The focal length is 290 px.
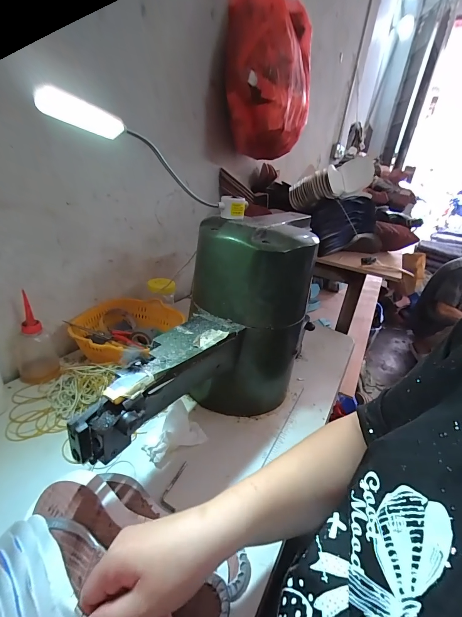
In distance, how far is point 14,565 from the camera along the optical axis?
257 millimetres

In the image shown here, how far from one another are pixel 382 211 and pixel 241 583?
5.347ft

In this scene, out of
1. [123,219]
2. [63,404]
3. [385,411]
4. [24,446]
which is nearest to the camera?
[385,411]

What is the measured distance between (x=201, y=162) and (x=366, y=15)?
47.26 inches

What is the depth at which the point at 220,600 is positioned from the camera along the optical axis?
0.938 ft

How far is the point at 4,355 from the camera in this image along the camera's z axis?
0.51 m

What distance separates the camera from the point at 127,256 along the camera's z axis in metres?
0.71

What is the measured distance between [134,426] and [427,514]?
0.25 meters

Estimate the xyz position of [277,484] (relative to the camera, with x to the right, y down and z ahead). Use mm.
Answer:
(46, 175, 289)

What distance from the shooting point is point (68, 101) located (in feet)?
0.87

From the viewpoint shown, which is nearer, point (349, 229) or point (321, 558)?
point (321, 558)

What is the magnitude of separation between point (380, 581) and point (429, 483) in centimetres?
6.5

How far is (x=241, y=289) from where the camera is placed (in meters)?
0.44

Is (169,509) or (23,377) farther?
(23,377)

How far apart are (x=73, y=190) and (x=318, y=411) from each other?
2.035 ft

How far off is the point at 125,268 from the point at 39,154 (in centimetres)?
29.2

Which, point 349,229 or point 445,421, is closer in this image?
point 445,421

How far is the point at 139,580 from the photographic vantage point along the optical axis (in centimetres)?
22.3

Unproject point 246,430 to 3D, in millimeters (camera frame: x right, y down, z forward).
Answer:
(27, 212, 504)

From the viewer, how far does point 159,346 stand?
1.231ft

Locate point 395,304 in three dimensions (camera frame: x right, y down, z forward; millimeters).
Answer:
(1389, -31, 2444)

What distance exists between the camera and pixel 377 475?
0.712 feet

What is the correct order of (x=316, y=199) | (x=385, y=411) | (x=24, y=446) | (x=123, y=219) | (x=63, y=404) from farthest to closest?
(x=316, y=199)
(x=123, y=219)
(x=63, y=404)
(x=24, y=446)
(x=385, y=411)
